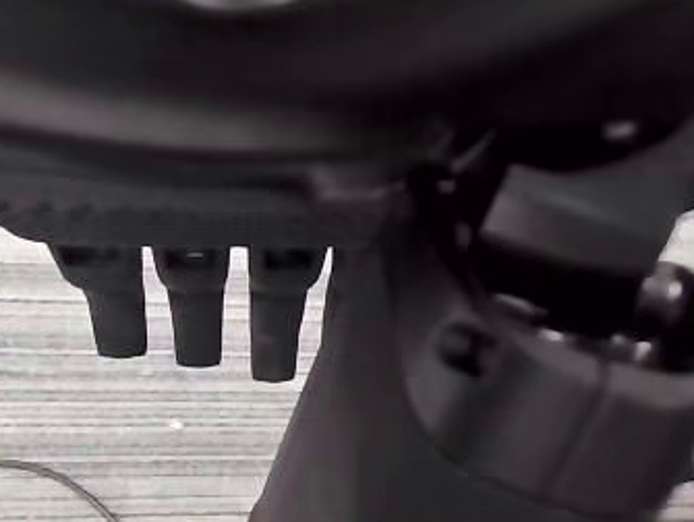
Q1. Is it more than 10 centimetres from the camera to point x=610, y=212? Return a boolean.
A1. False

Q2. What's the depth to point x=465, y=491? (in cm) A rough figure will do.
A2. 6

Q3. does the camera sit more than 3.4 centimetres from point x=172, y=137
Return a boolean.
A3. True

